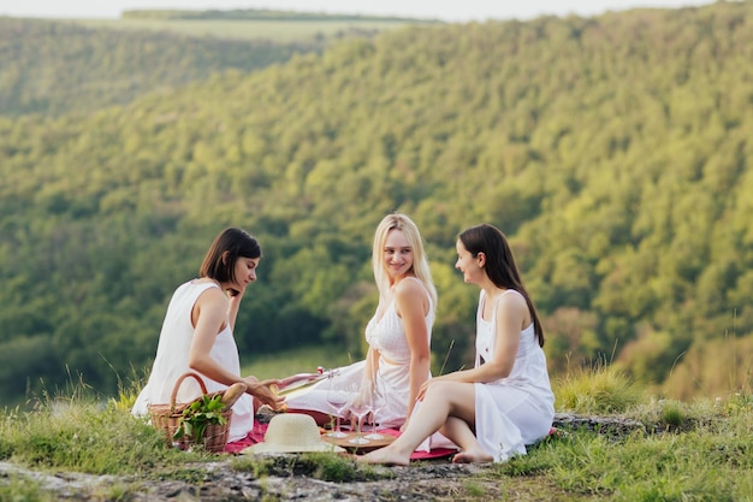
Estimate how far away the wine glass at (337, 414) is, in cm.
590.6
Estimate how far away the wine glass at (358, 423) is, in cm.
577.0
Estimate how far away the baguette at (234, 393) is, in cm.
466.4
